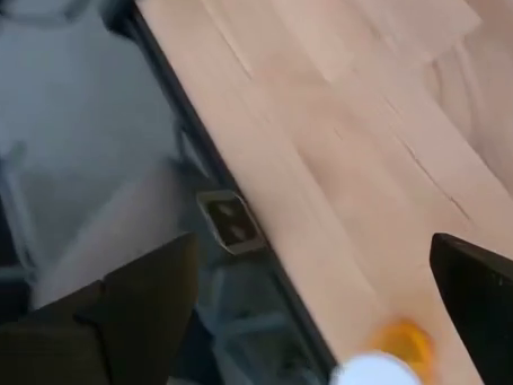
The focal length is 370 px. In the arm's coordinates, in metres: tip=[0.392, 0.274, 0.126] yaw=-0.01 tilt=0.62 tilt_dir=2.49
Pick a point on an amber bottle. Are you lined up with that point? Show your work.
Amber bottle: at (386, 357)
Where the gripper would land if lowered straight down: (411, 214)
Offset right in the image ≈ 0.002 m
Offset up in the image ≈ -0.062 m
Image right, in the arm's axes = (cos(yaw), sin(yaw)) = (cos(-0.01), sin(-0.01)) = (1.000, -0.010)
Image up, in the arm's axes = (-sin(yaw), cos(yaw)) = (0.010, 1.000)
Move = offset right · image right + offset up · image up = 0.002 · (1.000, -0.010) + (-0.062) · (0.010, 1.000) = (0.001, -0.062) m
Goal = tip + move = (0.392, 0.274) + (0.001, -0.062) = (0.393, 0.212) m
Length of the move = √(0.001² + (-0.062)²) = 0.062 m
Lined up (within 0.02 m)? 0.062 ≥ 0.02, so no
